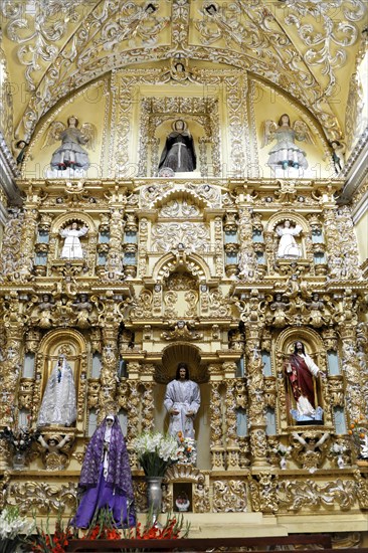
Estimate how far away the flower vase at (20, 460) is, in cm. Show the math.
Opposite edges: (19, 451), (19, 470)
True size ≈ 34.5 cm
Size in pixels = 470 − 451 = 19 px
Focal length ≈ 590 px
Depth = focal length × true size ÷ size in pixels = 590 × 34.5 ÷ 19 = 1071.3 cm
